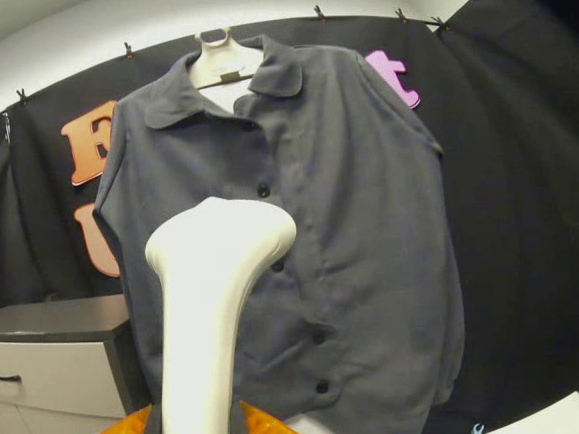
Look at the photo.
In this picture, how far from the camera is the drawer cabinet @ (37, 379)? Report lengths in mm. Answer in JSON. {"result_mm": 344}
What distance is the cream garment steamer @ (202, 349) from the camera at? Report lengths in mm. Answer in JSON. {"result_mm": 119}
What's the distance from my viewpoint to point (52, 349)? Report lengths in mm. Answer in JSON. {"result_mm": 346}
